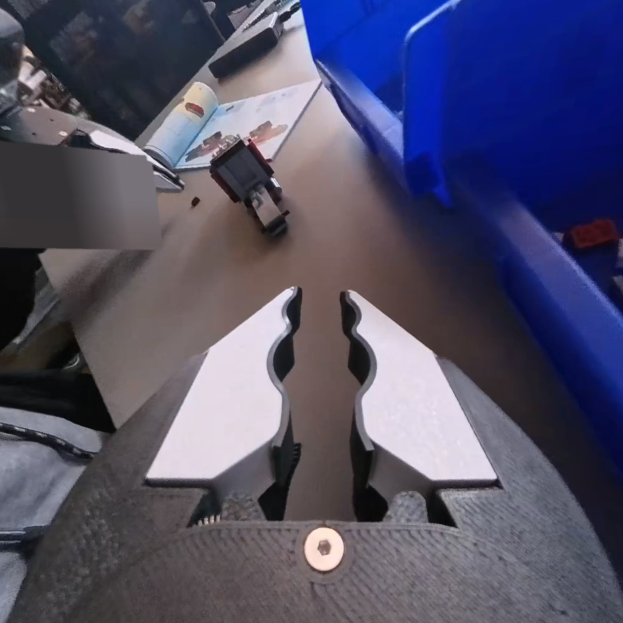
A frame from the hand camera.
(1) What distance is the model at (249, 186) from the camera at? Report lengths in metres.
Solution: The model at (249, 186) sits about 0.298 m away.
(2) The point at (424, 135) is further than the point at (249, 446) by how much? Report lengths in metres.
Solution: That's about 0.085 m.
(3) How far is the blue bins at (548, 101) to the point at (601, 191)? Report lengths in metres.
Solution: Roughly 0.058 m in a straight line.
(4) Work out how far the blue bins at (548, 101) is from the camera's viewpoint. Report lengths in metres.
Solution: I'd estimate 0.134 m.
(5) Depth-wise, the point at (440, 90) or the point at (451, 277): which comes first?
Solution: The point at (440, 90) is nearer.
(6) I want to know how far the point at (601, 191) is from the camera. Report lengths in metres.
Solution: Roughly 0.158 m from the viewpoint.
